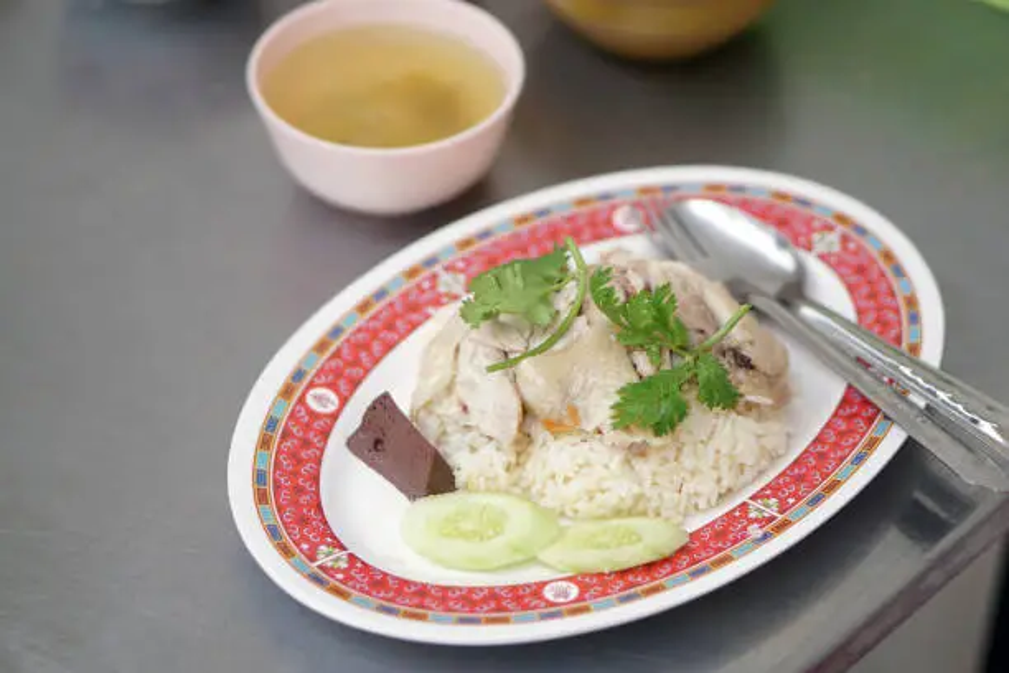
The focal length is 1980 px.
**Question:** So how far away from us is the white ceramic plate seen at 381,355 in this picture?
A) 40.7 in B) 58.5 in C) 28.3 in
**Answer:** C

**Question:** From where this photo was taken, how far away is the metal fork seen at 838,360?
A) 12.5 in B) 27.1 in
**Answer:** B

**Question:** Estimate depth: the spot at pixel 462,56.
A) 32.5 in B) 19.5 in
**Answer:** A

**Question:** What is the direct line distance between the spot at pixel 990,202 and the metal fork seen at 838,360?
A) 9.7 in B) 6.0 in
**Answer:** B

